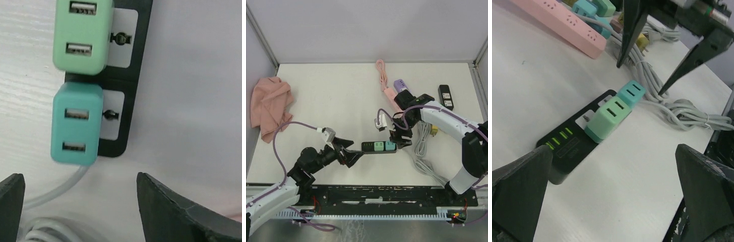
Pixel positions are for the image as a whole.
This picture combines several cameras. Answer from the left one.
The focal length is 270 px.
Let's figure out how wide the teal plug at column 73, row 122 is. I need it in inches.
1.0 in
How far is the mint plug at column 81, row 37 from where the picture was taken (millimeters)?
121 mm
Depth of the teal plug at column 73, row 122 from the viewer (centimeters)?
13.6 cm
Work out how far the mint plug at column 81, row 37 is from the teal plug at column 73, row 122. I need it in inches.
1.6 in
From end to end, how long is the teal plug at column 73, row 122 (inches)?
1.8 in
